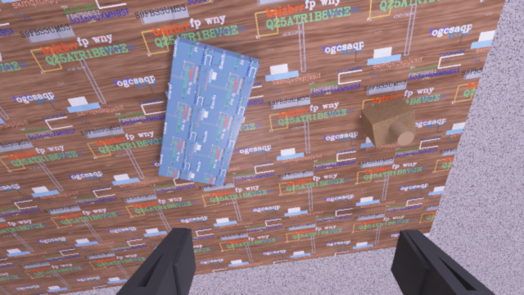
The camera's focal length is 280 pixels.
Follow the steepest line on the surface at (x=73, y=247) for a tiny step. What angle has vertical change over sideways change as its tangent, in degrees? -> 0
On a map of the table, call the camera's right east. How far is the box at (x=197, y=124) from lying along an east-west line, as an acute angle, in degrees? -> 73
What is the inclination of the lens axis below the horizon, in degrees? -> 55
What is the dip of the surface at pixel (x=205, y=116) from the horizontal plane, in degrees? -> 0
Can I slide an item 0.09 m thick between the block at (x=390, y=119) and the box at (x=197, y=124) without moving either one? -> yes
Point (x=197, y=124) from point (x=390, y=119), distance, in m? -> 0.30
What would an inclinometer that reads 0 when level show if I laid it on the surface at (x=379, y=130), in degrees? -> 0
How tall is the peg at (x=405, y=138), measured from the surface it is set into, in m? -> 0.03
